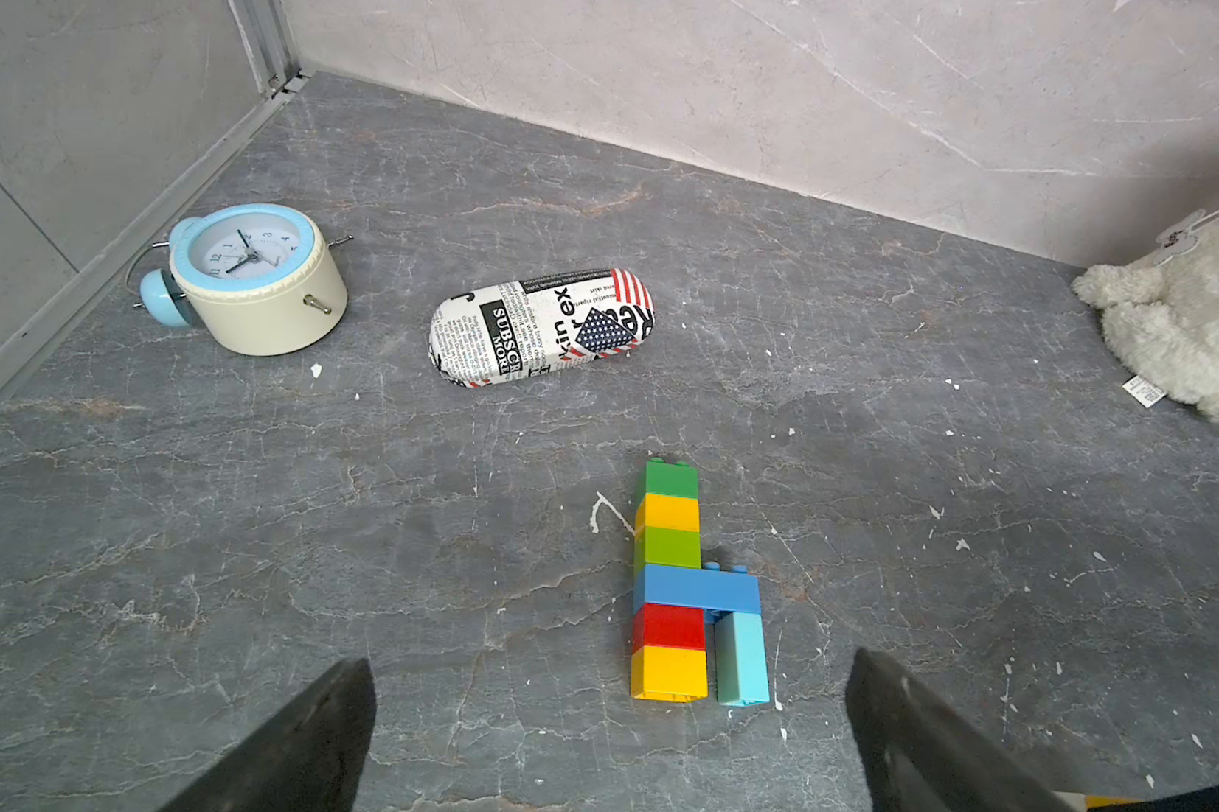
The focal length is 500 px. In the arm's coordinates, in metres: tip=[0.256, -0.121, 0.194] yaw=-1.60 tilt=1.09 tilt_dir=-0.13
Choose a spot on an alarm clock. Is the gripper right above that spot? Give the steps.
Alarm clock: pixel (250, 278)
Going straight down, the gripper lands at: (537, 746)
Error right in the picture ≈ -0.188 m
Error up in the picture ≈ 0.210 m
Picture right, in the arm's axes = (cos(yaw), sin(yaw)) = (cos(-1.60), sin(-1.60)) = (-0.029, -1.000)
Picture up, in the arm's axes = (-sin(yaw), cos(yaw)) = (1.000, -0.029)
Move = error right × picture right + error up × picture up = -0.188 × (-0.029, -1.000) + 0.210 × (1.000, -0.029) = (0.215, 0.182) m
Target = tip + move = (0.256, -0.121) + (0.215, 0.182) = (0.471, 0.061) m
Distance to move = √(0.215² + 0.182²) = 0.282 m
Lined up (within 0.02 m)? 0.282 ≥ 0.02, so no
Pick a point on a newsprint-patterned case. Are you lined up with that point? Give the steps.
Newsprint-patterned case: pixel (541, 325)
Going straight down, the gripper lands at: (537, 746)
Error right in the picture ≈ -0.020 m
Error up in the picture ≈ 0.220 m
Picture right, in the arm's axes = (cos(yaw), sin(yaw)) = (cos(-1.60), sin(-1.60)) = (-0.029, -1.000)
Picture up, in the arm's axes = (-sin(yaw), cos(yaw)) = (1.000, -0.029)
Move = error right × picture right + error up × picture up = -0.020 × (-0.029, -1.000) + 0.220 × (1.000, -0.029) = (0.221, 0.014) m
Target = tip + move = (0.256, -0.121) + (0.221, 0.014) = (0.477, -0.107) m
Distance to move = √(0.221² + 0.014²) = 0.221 m
Lined up (within 0.02 m)? 0.221 ≥ 0.02, so no
